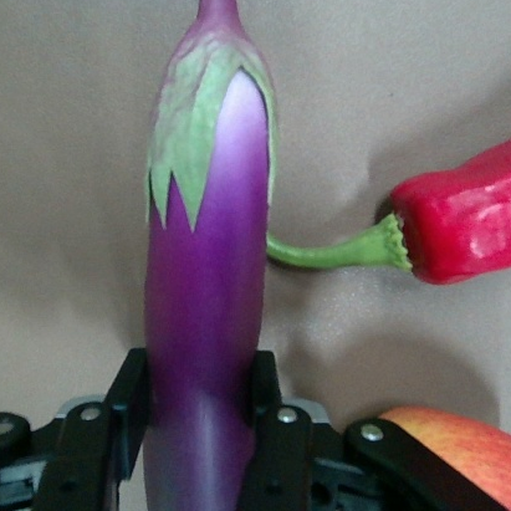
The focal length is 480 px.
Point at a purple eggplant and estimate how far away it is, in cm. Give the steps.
Position in the image: (210, 149)
Edge pixels: (150, 229), (265, 233)
Span in pixels = sqrt((265 - 150)^2 + (233 - 229)^2) = 115 px
Physical span: about 3.0 cm
Distance = focal length * physical span / span in pixels = 480 * 3.0 / 115 = 12.5 cm
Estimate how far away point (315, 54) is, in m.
0.152
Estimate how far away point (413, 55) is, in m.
0.152
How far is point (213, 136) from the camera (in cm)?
11.4
